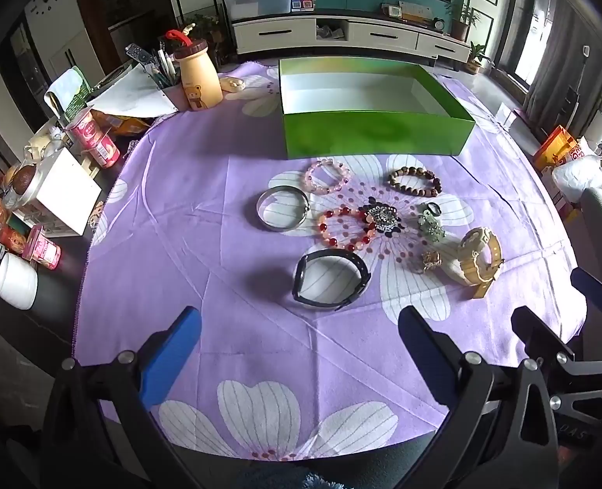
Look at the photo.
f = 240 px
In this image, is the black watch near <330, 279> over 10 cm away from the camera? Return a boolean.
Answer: True
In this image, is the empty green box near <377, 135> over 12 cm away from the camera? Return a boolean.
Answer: True
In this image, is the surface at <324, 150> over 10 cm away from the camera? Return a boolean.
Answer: True
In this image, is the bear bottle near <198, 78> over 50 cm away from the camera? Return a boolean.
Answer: False
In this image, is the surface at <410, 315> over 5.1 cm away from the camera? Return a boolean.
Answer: True
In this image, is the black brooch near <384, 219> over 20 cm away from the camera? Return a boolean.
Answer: True
